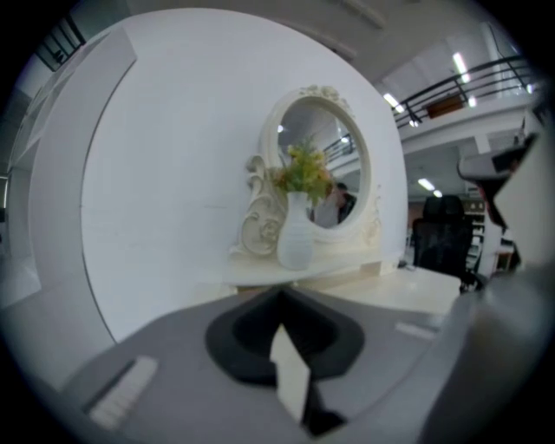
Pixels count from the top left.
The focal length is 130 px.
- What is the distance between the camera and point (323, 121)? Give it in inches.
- 19.1 inches, roughly.
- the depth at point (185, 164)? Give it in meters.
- It's 0.342 meters away.
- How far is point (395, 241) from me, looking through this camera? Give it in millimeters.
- The camera is 640 millimeters from point (395, 241).
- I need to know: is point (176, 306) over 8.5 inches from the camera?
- Yes
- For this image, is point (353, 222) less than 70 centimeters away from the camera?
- Yes
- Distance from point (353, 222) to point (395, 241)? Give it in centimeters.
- Looks like 42.7 centimeters.
